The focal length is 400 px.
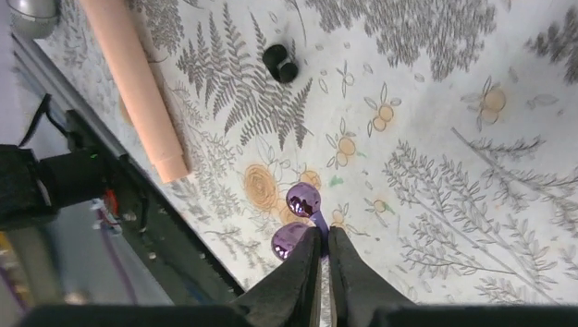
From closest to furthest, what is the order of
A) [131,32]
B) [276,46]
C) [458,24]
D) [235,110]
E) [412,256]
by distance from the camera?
[458,24], [412,256], [276,46], [235,110], [131,32]

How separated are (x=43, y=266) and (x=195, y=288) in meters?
0.578

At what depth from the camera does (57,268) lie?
2.864ft

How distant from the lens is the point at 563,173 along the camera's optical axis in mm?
169

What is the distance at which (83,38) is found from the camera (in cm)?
49.3

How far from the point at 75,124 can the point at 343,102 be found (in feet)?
1.440

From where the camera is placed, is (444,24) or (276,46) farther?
(276,46)

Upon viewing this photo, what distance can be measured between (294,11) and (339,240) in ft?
0.597

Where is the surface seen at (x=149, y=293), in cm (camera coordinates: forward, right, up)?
(54.4, -18.5, -17.4)

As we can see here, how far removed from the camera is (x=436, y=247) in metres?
0.223

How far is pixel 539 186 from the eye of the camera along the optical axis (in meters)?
0.177

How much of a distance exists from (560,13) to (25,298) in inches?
41.63

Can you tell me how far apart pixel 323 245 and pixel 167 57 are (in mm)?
299

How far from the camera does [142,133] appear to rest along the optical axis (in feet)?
1.232

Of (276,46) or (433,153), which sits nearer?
(433,153)

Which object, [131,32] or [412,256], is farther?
[131,32]

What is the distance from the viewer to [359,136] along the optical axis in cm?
24.5

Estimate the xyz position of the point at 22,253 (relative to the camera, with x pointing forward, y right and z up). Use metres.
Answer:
(0.824, -0.521, -0.179)

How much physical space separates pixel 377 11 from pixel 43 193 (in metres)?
0.420

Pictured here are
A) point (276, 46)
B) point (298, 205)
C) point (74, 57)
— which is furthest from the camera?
point (74, 57)

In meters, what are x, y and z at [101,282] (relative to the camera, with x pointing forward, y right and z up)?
(0.687, -0.311, -0.199)

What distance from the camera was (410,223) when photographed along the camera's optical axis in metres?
0.233

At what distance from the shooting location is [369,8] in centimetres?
22.1
